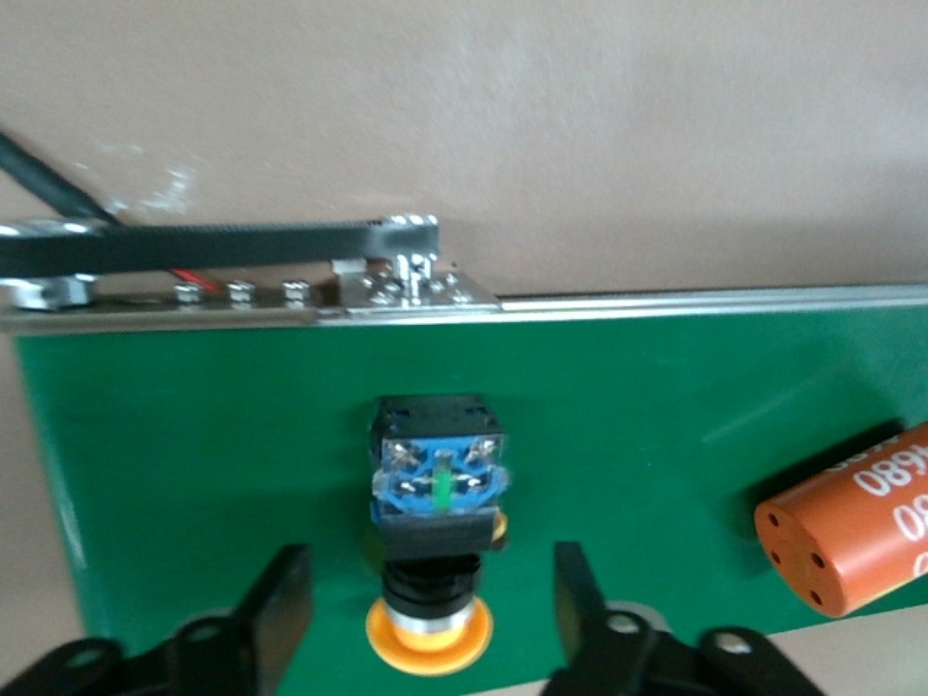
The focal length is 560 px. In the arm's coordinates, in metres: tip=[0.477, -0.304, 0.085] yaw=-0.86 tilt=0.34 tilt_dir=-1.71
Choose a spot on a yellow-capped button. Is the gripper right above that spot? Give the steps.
Yellow-capped button: pixel (435, 493)
Going straight down, the gripper lands at: (432, 562)
Gap right in the image ≈ 0.001 m
Gap up in the image ≈ 0.024 m
Image right, in the arm's axes = (cos(yaw), sin(yaw)) = (cos(-0.86), sin(-0.86)) = (0.652, -0.758)
Image up, in the arm's axes = (-sin(yaw), cos(yaw)) = (0.758, 0.652)
Move = gap right × image right + gap up × image up = 0.001 × (0.652, -0.758) + 0.024 × (0.758, 0.652) = (0.019, 0.015) m
Target = tip + move = (0.477, -0.304) + (0.019, 0.015) = (0.496, -0.289) m
Distance to move = √(0.019² + 0.015²) = 0.024 m
Lined up (within 0.02 m)? 0.024 ≥ 0.02, so no
